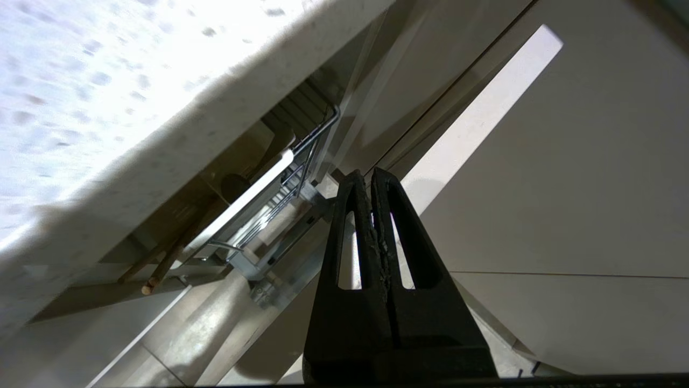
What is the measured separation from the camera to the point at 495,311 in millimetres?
914

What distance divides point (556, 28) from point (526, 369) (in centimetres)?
99.6

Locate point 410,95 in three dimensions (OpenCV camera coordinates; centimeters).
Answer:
(8.8, -13.9, 46.1)

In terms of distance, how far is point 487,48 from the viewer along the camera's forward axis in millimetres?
329

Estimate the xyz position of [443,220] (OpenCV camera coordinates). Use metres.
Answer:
(0.195, 0.041, 0.690)

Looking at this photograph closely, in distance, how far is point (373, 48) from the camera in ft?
1.235

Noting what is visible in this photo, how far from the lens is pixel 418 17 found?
35.1 cm

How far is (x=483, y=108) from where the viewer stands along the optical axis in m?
0.207

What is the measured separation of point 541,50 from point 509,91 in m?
0.043

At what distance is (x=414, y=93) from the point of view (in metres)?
0.452

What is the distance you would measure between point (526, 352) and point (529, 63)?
0.986m

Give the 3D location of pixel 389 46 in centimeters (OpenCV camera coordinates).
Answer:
(5.0, -17.0, 38.5)

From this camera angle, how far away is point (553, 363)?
0.908 meters

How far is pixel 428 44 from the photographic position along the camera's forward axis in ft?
1.239

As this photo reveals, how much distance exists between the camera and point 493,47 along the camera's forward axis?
0.324m
